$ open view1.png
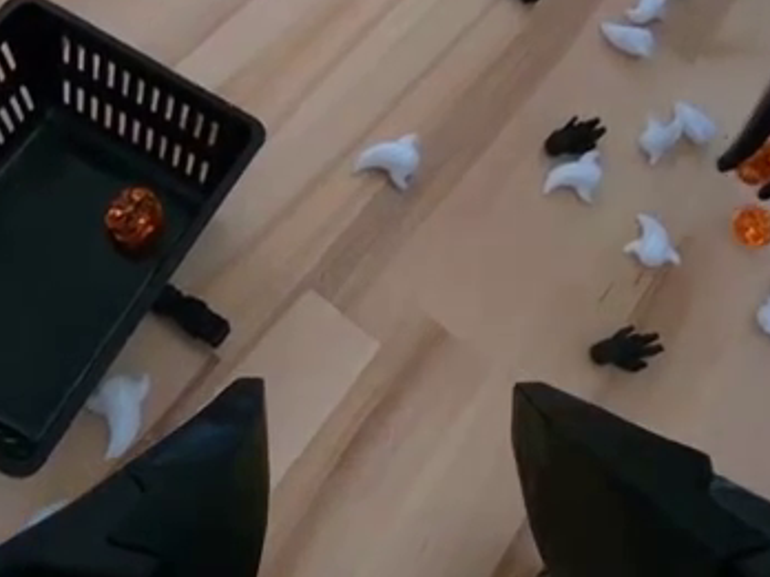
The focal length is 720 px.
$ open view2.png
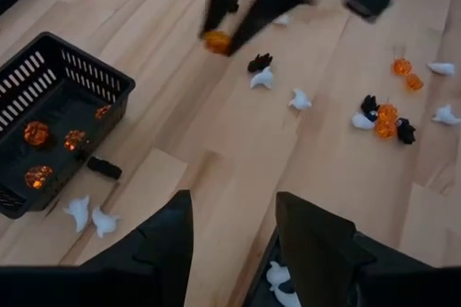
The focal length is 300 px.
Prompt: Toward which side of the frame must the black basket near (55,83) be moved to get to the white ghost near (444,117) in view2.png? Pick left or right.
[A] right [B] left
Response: A

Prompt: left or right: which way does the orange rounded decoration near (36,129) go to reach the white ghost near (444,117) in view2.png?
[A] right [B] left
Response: A

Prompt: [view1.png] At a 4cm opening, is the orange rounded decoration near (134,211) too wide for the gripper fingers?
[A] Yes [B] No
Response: B

